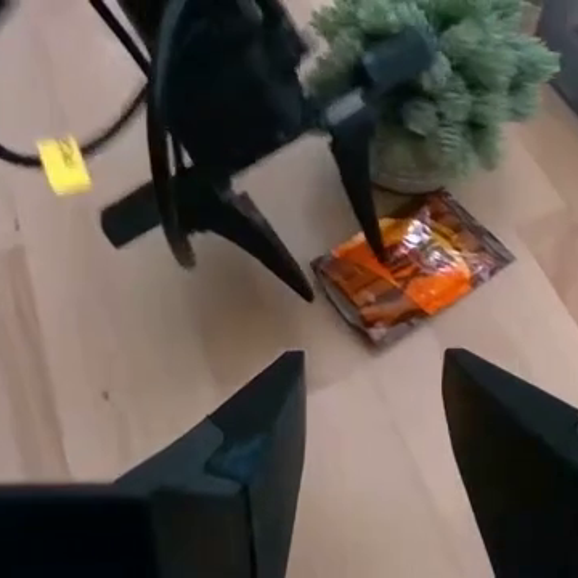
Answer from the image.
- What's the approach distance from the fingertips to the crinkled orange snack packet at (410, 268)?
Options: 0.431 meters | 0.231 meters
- 0.231 meters
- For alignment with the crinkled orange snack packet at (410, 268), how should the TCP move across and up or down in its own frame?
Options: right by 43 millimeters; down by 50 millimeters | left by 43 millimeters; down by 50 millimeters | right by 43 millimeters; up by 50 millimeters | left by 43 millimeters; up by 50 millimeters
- right by 43 millimeters; down by 50 millimeters
